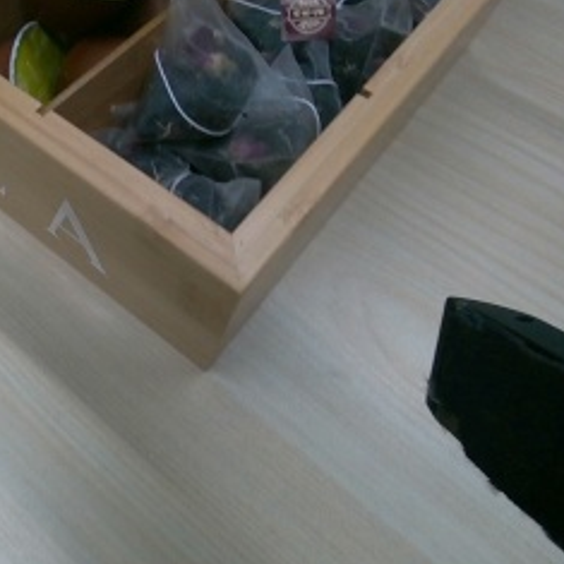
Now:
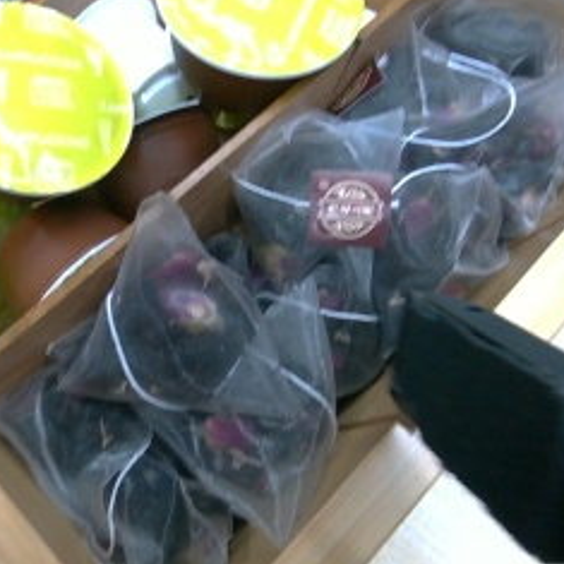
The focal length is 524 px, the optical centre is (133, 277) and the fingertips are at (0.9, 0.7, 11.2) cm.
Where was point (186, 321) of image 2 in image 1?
[213, 66]
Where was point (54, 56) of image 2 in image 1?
out of view
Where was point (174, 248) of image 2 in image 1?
[197, 19]
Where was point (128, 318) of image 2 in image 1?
[171, 67]
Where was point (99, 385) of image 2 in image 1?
[150, 134]
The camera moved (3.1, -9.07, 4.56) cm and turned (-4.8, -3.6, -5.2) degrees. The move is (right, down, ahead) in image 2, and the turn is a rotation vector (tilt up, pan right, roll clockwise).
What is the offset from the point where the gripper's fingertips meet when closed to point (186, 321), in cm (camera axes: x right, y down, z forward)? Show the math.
Same point in image 1: (213, 66)
Lens distortion: small
With the camera's turn undone = (213, 66) rotated by (4.8, 3.6, 5.2) degrees = (273, 20)
Disparity in y = 20 - 321 = -301 px
Pixels from centre = 20 - 277 = -257 px
Depth = (focal length * move down - pixels from centre * move ahead) / disparity = (524 * (-9.07) - (-257) * 4.56) / (-301) = (-4752.68 - (-1171.92)) / (-301) = -3580.76 / (-301) = 11.9 cm
Right of the camera = (x - centre x) * depth / focal length = (186 - 133) * 11.9 / 524 = 1.2 cm
Down from the camera = (y - centre y) * depth / focal length = (321 - 277) * 11.9 / 524 = 1.0 cm
Offset = (right, down, depth) - fingertips = (1.2, 1.0, 11.9) - (0.9, 0.7, 11.2) = (0.3, 0.3, 0.7) cm
Between the fingers? maybe
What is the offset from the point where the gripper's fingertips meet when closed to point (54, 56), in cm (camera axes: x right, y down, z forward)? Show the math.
Same point in image 1: out of view, so can't triangulate
Depth ≈ 13.1 cm
Right of the camera = (x - centre x) * depth / focal length = (54 - 133) * 13.1 / 524 = -2.0 cm
Down from the camera = (y - centre y) * depth / focal length = (56 - 277) * 13.1 / 524 = -5.5 cm
Offset = (right, down, depth) - fingertips = (-2.0, -5.5, 13.1) - (0.9, 0.7, 11.2) = (-2.9, -6.2, 1.9) cm
Between the fingers? no
